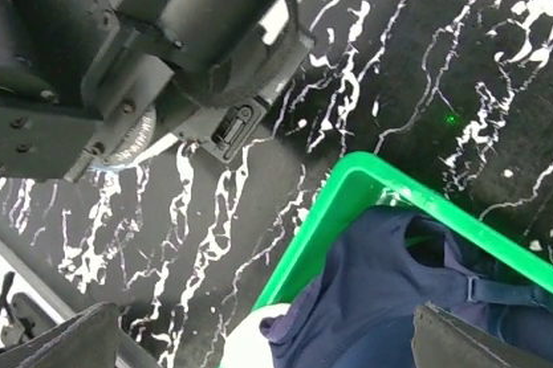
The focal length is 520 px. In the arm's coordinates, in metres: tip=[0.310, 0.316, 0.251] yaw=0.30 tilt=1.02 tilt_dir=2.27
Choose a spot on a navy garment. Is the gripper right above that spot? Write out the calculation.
Navy garment: pixel (340, 344)
Where the gripper would land: (430, 289)
Gap right in the picture ≈ -0.048 m
Gap up in the picture ≈ -0.032 m
Picture right, in the arm's axes = (cos(yaw), sin(yaw)) = (cos(0.30), sin(0.30)) = (0.955, 0.296)
Picture up, in the arm's axes = (-sin(yaw), cos(yaw)) = (-0.296, 0.955)
Move = gap right · picture right + gap up · picture up = -0.048 · (0.955, 0.296) + (-0.032) · (-0.296, 0.955) = (-0.036, -0.045) m
Goal = tip + move = (0.310, 0.316) + (-0.036, -0.045) = (0.274, 0.271) m
Distance to move = √((-0.036)² + (-0.045)²) = 0.058 m
Lined up (within 0.02 m)? 0.058 ≥ 0.02, so no
